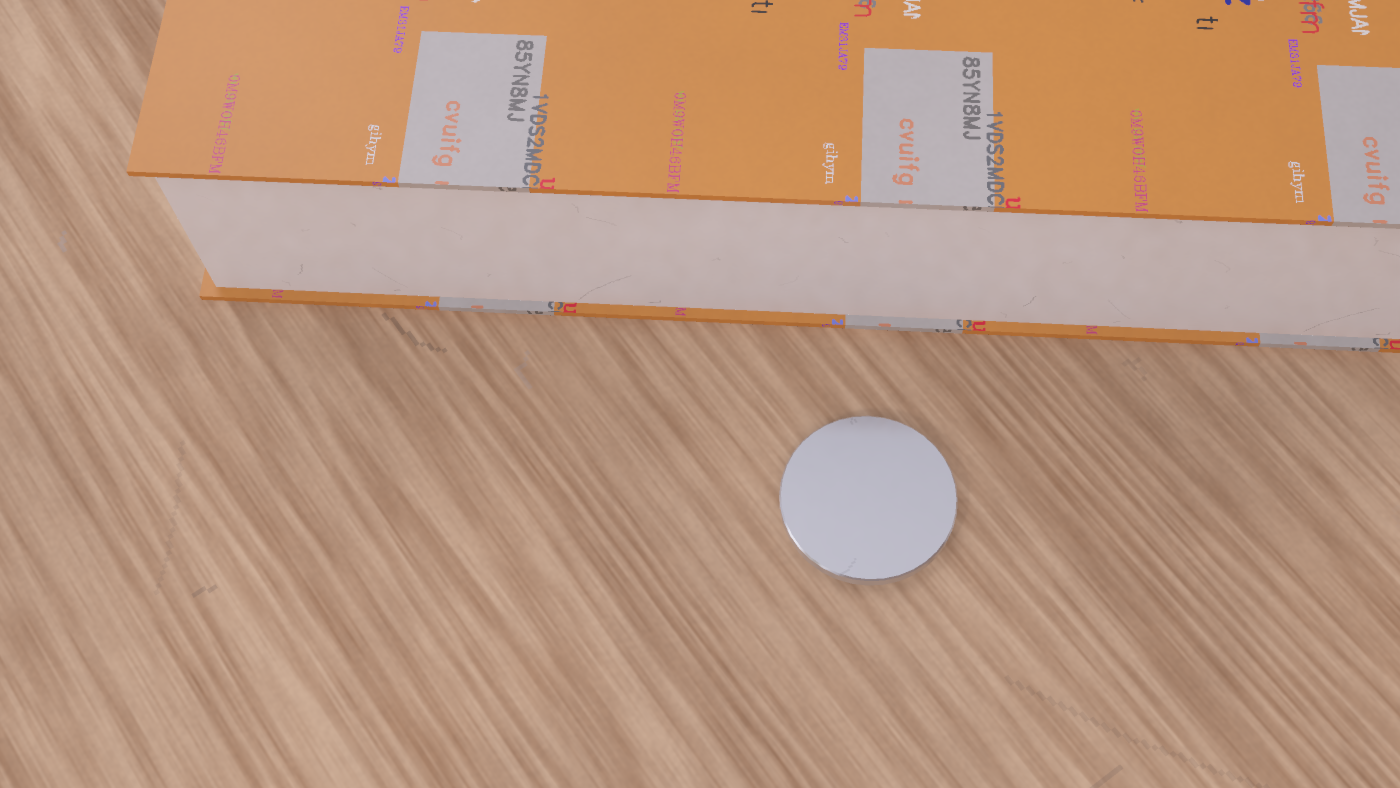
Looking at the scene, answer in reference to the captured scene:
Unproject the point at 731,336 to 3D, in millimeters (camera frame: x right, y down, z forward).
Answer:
(4, -7, 226)

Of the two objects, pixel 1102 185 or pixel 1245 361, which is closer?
pixel 1102 185

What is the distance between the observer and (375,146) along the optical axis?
20.2 centimetres

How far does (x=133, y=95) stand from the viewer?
24.4 centimetres

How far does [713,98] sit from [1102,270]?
0.052 m

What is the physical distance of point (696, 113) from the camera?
0.667 feet

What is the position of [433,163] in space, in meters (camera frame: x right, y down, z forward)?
(-0.031, -0.027, 0.201)

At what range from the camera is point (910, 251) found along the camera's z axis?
21.0cm

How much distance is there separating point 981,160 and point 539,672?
80 millimetres

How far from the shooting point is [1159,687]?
20.5cm

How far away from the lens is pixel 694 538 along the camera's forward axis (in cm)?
21.4

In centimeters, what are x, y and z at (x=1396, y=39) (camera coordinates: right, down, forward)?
(8.3, -4.2, 20.6)

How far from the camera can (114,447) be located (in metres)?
0.221

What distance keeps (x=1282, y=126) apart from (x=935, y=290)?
0.045m

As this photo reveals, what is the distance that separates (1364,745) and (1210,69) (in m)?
0.081

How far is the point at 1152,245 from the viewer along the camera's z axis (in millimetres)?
206

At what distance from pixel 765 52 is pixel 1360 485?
91mm

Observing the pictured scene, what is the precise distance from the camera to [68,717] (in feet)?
0.675

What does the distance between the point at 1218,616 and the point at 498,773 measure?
88mm
